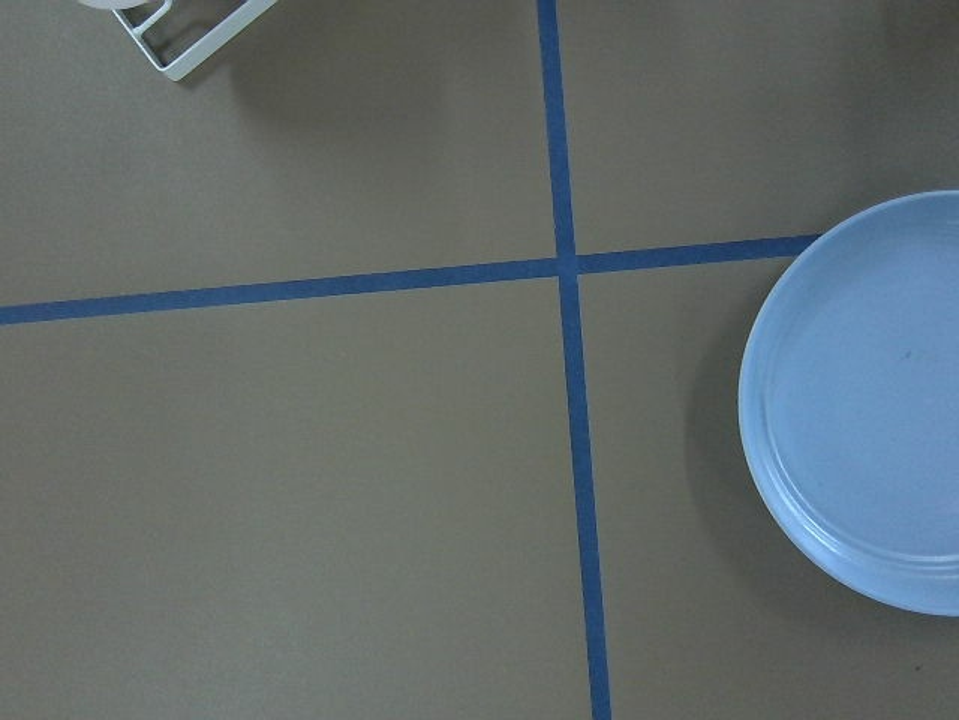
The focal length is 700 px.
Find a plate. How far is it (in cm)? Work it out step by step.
Pixel: (850, 360)
Edges: (848, 219), (848, 585)
Apparent size = 585 - 219 = 366 px
Physical size: about 17.5 cm
Distance = focal length * physical size / apparent size = 700 * 17.5 / 366 = 33.5 cm
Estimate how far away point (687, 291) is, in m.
0.357
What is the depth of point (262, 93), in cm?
37.3
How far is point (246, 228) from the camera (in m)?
0.370
